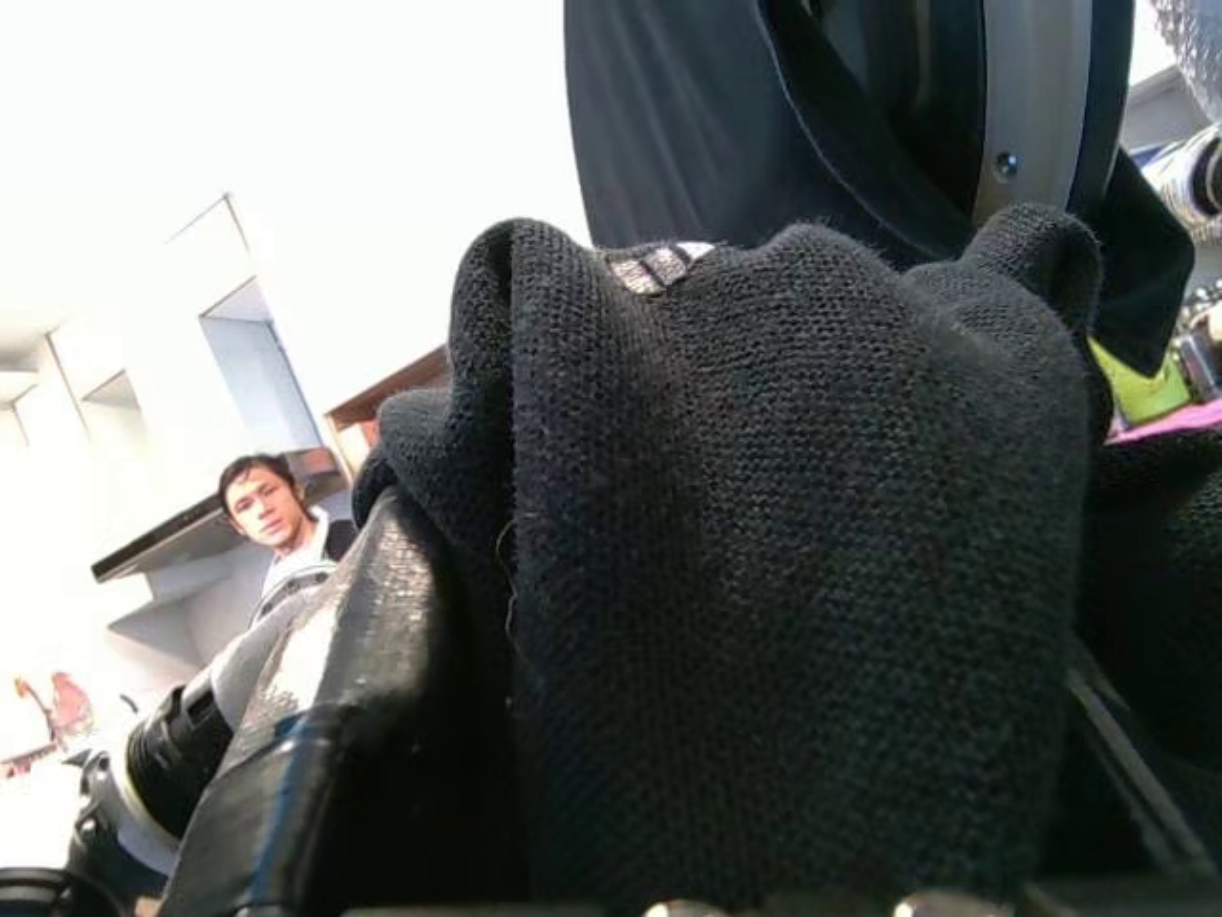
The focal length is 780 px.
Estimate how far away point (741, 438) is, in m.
0.062
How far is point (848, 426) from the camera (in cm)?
5.9
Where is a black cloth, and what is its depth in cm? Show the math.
Pixel: (753, 505)
Endpoints: (459, 569), (1077, 551)
Apparent size = √((1077 − 459)² + (569 − 551)²) = 618 px
Physical size ≈ 4.9 cm
Distance from the camera = focal length × physical size / apparent size = 780 × 4.9 / 618 = 6.2 cm
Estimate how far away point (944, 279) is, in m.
0.079
